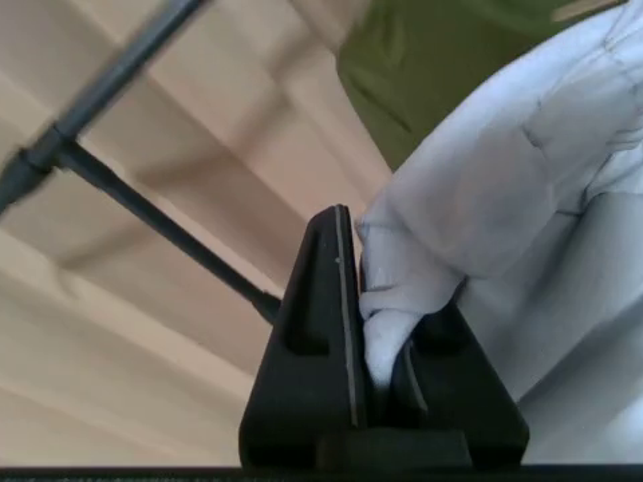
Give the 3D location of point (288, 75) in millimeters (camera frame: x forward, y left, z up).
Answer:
(527, 39, 200)

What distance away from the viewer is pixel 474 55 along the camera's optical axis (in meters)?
0.43

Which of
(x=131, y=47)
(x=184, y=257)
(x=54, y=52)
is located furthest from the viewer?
(x=184, y=257)

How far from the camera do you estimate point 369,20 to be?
1.486 ft

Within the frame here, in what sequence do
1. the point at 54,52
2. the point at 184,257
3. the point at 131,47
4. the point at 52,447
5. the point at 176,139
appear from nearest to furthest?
the point at 131,47, the point at 54,52, the point at 176,139, the point at 184,257, the point at 52,447

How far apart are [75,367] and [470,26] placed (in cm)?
78.5

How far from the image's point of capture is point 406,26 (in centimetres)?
43.7

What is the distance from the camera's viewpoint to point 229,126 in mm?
614

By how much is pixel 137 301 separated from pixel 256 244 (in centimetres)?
19.9

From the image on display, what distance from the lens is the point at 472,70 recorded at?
445 millimetres

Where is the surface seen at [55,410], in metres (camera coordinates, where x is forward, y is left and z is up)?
(0.799, 0.487, -0.311)

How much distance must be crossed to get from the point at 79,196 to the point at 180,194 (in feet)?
0.45

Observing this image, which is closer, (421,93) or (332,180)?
(421,93)

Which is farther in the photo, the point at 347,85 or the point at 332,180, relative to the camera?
the point at 332,180

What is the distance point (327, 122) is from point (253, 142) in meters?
0.12

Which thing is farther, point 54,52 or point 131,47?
point 54,52

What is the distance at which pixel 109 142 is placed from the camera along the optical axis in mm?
523

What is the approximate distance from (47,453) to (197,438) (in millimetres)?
283

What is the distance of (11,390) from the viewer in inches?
29.53

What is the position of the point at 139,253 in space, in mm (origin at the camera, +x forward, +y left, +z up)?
(650, 269, -18)

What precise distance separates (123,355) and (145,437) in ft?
0.79

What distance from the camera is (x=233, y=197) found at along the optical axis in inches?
25.18

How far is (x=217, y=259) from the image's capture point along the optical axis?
1.536 ft
